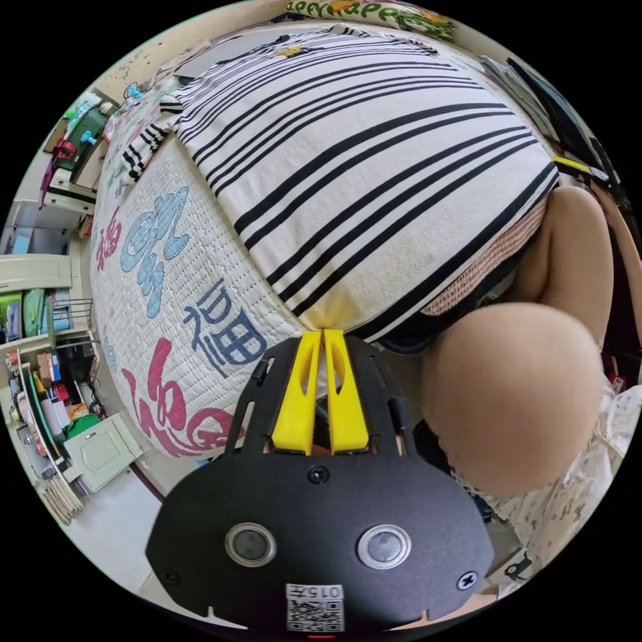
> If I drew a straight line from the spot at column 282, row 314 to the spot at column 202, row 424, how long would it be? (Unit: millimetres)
186 mm
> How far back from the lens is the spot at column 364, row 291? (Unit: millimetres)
155 mm
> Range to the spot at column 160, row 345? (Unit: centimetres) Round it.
18 cm
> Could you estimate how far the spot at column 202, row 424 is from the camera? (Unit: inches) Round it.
8 in
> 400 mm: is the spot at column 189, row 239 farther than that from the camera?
no
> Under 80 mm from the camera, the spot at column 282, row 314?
no
